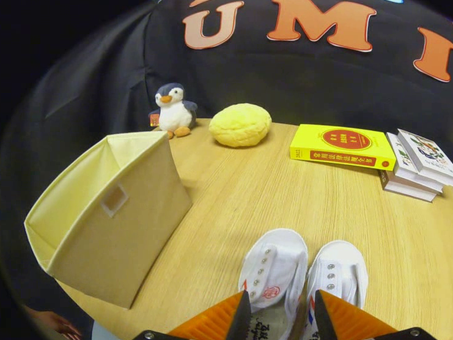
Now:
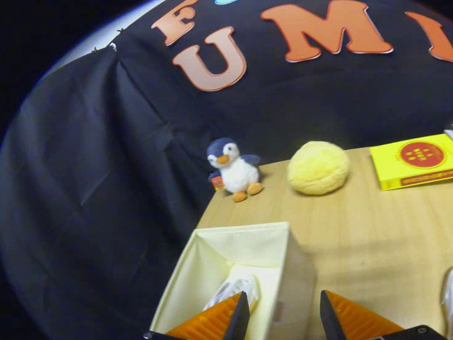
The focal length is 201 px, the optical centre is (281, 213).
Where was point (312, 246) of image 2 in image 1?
[199, 182]
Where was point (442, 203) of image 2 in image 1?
[347, 185]
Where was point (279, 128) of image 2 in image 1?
[233, 92]
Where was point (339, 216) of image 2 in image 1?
[236, 168]
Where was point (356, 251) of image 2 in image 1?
[234, 198]
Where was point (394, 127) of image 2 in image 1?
[338, 118]
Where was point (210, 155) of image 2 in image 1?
[157, 93]
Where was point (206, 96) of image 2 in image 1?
[190, 52]
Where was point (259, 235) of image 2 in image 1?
[144, 147]
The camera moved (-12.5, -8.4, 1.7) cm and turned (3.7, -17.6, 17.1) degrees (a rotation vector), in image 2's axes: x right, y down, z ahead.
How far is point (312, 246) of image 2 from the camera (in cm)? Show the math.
Same point in image 1: (199, 182)
Lens distortion: too large to triangulate
Depth by eye ≈ 42.9 cm
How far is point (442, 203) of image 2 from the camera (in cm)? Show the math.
Same point in image 1: (347, 185)
Lens distortion: too large to triangulate
Depth by eye ≈ 35.1 cm
